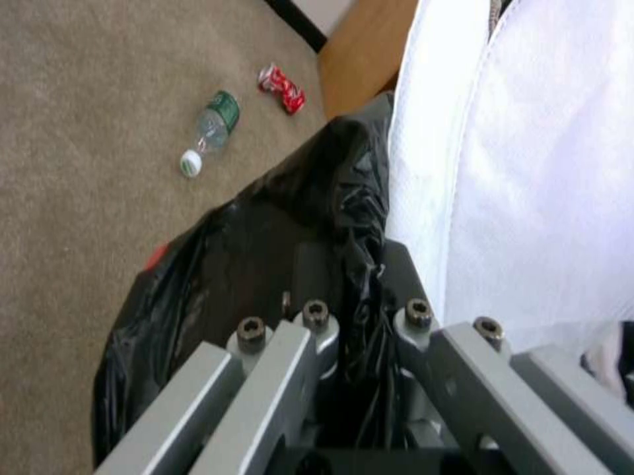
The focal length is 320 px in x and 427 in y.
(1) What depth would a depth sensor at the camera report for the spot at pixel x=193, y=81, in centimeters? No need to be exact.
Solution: 63cm.
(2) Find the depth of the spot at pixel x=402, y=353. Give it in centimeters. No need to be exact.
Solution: 9cm.
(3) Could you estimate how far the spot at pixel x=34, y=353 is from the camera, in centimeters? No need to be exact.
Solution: 36cm.
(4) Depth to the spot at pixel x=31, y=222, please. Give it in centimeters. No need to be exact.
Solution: 39cm.
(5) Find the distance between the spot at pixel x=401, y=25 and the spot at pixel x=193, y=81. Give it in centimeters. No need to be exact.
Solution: 55cm.
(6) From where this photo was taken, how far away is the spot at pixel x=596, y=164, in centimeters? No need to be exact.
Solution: 17cm.
